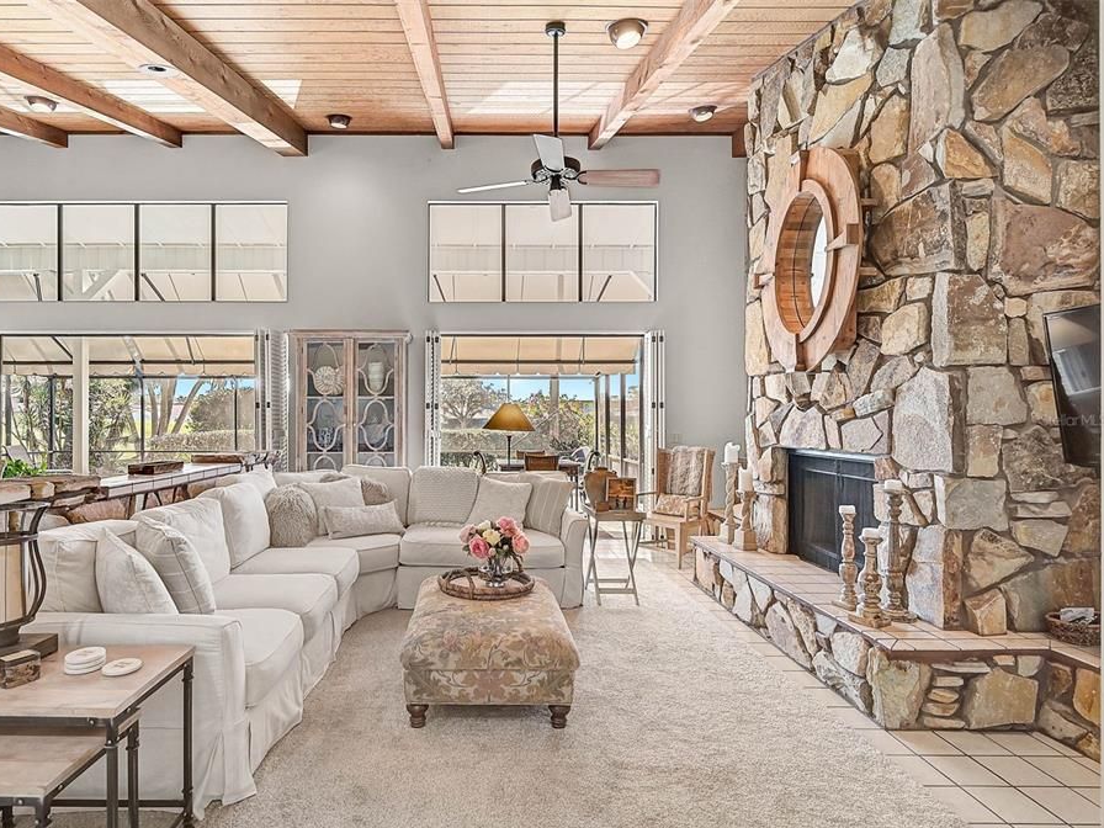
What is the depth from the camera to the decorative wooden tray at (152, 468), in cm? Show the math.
Opposite edges: (127, 469), (183, 465)
Physical size parallel to the image plane ~ 35.5 cm
Apparent size = sqrt((183 - 127)**2 + (469 - 465)**2) = 56 px
Focal length ~ 700 px
Depth = focal length * physical size / apparent size = 700 * 35.5 / 56 = 443.8 cm
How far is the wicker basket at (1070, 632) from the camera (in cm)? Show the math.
Opposite edges: (1046, 628), (1100, 632)
Physical size parallel to the image plane ~ 23.7 cm
Apparent size = sqrt((1100 - 1046)**2 + (632 - 628)**2) = 54 px
Depth = focal length * physical size / apparent size = 700 * 23.7 / 54 = 307.2 cm
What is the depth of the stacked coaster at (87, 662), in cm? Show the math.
Opposite edges: (63, 663), (106, 658)
Physical size parallel to the image plane ~ 13.4 cm
Apparent size = sqrt((106 - 63)**2 + (663 - 658)**2) = 43 px
Depth = focal length * physical size / apparent size = 700 * 13.4 / 43 = 218.1 cm
